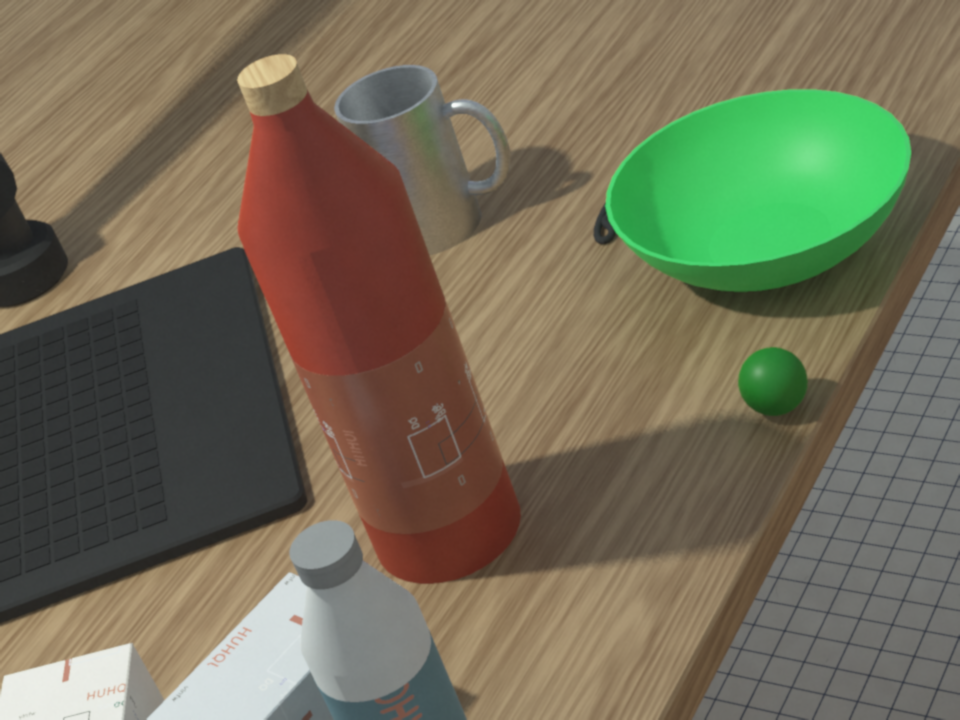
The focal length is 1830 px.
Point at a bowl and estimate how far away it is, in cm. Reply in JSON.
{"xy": [760, 188], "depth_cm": 123.8}
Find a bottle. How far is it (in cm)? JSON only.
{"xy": [371, 335], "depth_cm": 92.9}
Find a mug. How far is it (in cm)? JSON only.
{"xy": [424, 147], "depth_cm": 125.3}
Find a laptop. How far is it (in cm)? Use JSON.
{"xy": [139, 432], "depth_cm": 120.6}
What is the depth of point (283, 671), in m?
0.911
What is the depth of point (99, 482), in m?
1.175
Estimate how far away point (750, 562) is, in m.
0.986
